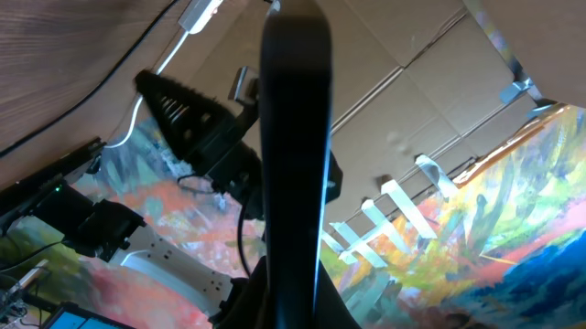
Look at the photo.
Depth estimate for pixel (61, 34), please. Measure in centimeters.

26.4 centimeters from the camera.

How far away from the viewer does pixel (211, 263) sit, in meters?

The camera is 1.305 meters from pixel (211, 263).

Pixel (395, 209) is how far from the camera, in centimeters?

Looks like 110.2 centimeters.

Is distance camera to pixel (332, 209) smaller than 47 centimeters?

no

